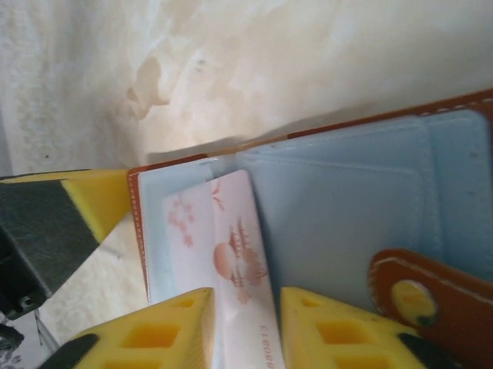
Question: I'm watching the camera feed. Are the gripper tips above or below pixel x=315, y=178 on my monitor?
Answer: In the photo, the gripper tips are below pixel x=315, y=178.

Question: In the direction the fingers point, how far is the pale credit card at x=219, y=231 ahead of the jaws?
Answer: I'd say 23 millimetres.

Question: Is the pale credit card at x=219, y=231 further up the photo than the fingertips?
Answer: Yes.

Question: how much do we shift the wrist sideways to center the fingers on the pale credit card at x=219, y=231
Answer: That's 10 millimetres left.

